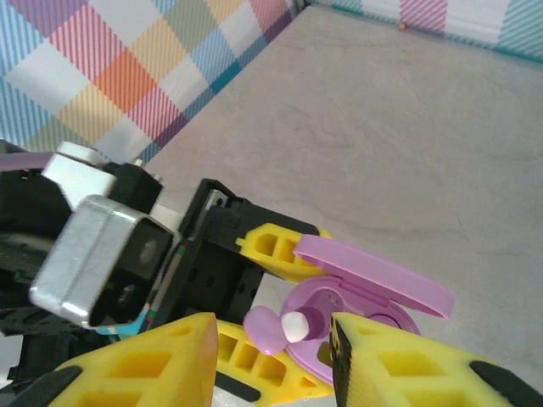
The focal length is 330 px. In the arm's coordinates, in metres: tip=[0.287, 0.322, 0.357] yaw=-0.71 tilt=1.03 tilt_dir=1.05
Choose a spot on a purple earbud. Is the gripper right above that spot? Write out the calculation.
Purple earbud: at (272, 326)
Where the gripper would land: (312, 352)
Error right in the picture: about -0.013 m
Error up in the picture: about 0.010 m
Picture right, in the arm's axes = (cos(yaw), sin(yaw)) = (cos(-0.71), sin(-0.71)) = (0.758, -0.652)
Picture up, in the arm's axes = (-sin(yaw), cos(yaw)) = (0.652, 0.758)
Move = error right * picture right + error up * picture up = -0.013 * (0.758, -0.652) + 0.010 * (0.652, 0.758) = (-0.003, 0.016) m
New position = tip + move = (0.287, 0.322) + (-0.003, 0.016) = (0.284, 0.338) m
Length of the move = sqrt((-0.003)^2 + 0.016^2) = 0.016 m
Lined up (within 0.02 m)? 0.016 < 0.02, so yes
